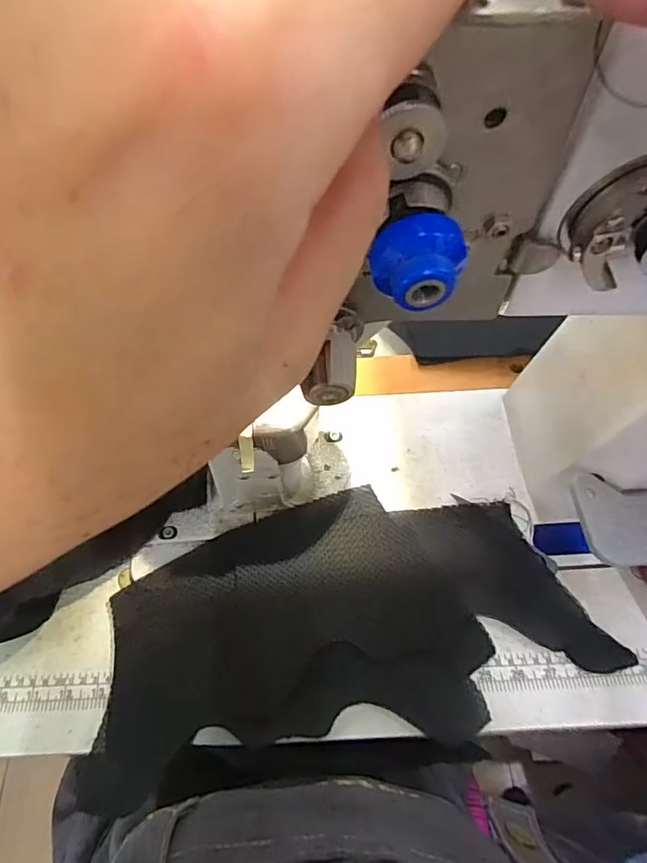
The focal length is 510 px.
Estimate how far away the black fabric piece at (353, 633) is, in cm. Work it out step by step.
Endpoints: (74, 778), (636, 657)
Physical size ≈ 46.7 cm
Size in the image = √((636 − 74)² + (778 − 657)²) = 575 px
Depth = focal length × physical size ÷ size in the image = 510 × 46.7 ÷ 575 = 41.4 cm
